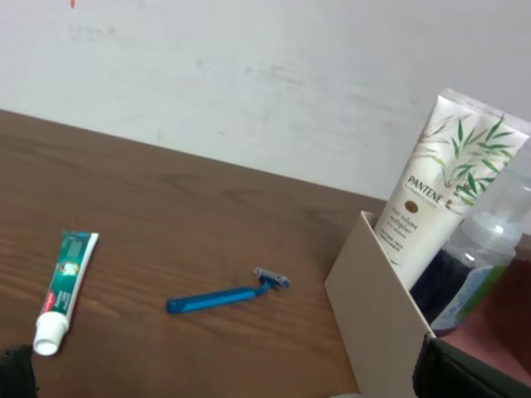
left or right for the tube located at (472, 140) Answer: right
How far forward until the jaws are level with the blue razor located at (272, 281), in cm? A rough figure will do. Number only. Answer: 25
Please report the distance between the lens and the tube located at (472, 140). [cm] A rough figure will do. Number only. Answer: 28
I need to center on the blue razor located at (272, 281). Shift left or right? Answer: right
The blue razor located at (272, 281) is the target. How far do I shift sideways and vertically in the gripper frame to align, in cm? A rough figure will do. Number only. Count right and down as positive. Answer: [5, 15]
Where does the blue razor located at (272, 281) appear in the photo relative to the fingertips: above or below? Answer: above
